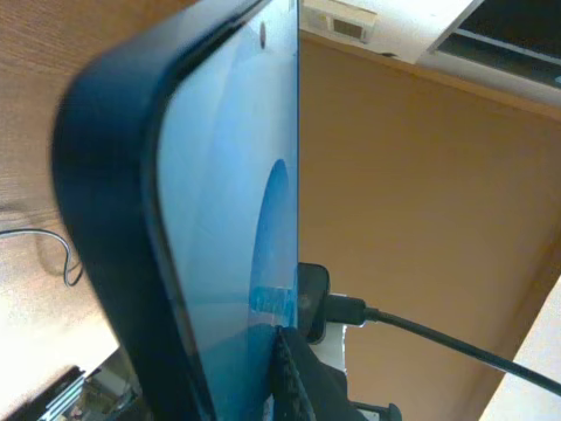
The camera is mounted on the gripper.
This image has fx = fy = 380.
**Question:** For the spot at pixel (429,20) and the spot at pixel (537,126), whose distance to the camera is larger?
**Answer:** The spot at pixel (537,126)

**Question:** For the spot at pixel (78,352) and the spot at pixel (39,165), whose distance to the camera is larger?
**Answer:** The spot at pixel (78,352)

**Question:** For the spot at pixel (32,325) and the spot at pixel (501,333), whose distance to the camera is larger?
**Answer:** The spot at pixel (501,333)

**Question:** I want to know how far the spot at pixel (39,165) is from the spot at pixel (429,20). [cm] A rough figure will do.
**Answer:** 56 cm

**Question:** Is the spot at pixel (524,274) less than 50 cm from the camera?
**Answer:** Nope

